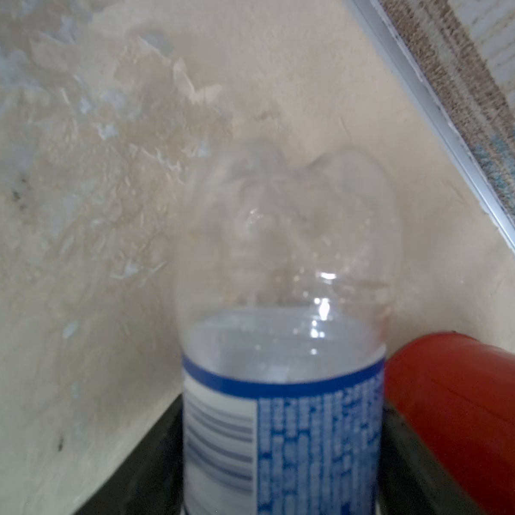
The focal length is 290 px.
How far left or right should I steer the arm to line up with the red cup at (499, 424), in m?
Right: 0.063 m.
